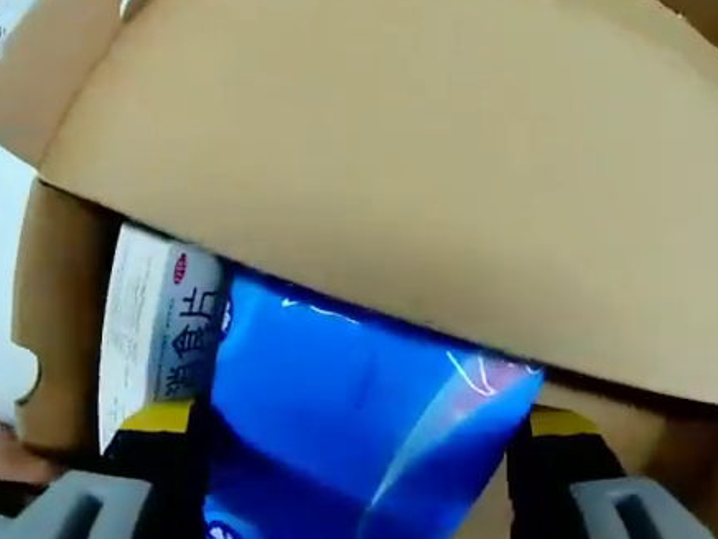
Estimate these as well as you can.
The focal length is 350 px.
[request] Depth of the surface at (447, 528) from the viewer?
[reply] 3.4in.
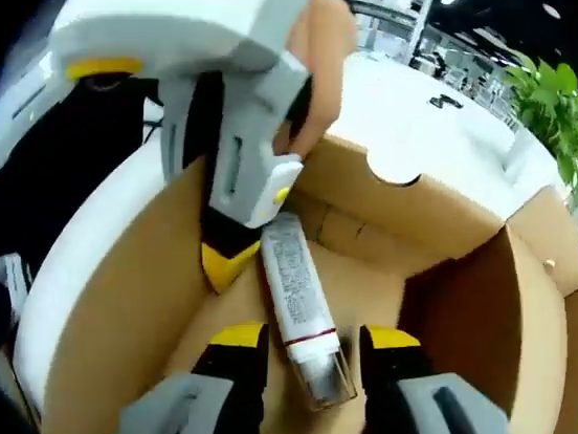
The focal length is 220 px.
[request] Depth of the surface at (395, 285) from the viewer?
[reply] 5.9in.
